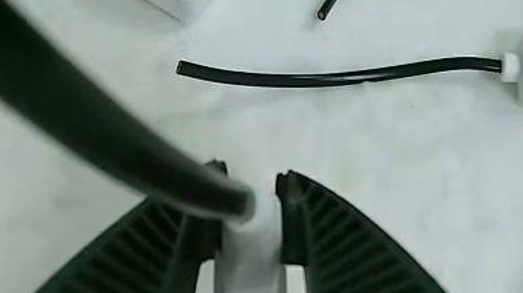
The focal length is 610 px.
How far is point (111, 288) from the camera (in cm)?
9.4
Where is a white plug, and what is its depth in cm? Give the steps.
Location: (249, 270)
Edge pixels: (220, 251), (280, 251)
Span in pixels = 280 - 220 = 60 px
Physical span ≈ 1.2 cm
Depth = focal length * physical span / span in pixels = 610 * 1.2 / 60 = 12.2 cm
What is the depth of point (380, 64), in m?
0.252
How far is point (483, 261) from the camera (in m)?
0.211
